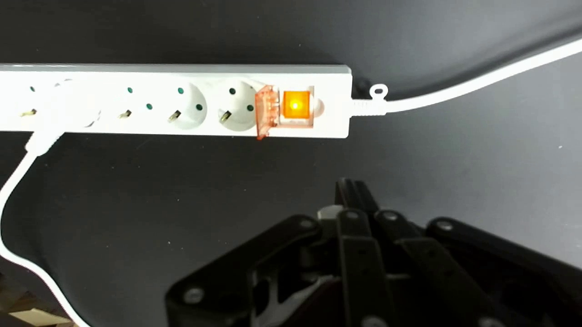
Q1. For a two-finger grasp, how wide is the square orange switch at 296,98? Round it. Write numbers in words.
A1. Two centimetres

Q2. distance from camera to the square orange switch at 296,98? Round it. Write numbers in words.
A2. Twenty-five centimetres

